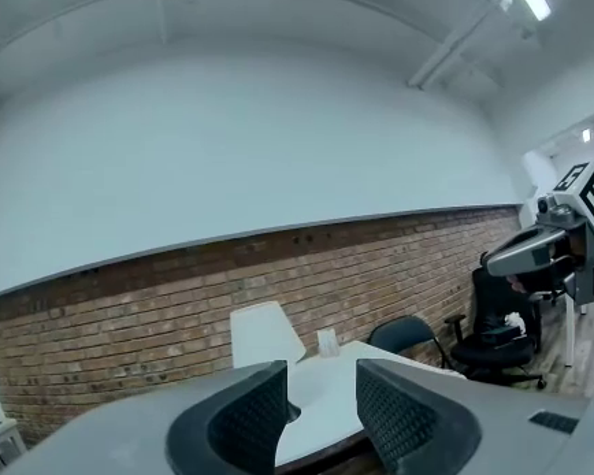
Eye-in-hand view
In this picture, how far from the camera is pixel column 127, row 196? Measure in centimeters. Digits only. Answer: 82.1
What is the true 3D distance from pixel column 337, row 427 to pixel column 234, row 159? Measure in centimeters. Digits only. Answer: 113.1
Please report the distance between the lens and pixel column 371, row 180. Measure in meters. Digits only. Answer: 1.173
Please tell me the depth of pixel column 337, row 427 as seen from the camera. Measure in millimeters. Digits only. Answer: 393
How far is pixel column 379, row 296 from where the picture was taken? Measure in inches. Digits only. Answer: 44.5
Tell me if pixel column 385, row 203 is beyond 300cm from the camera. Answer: No.
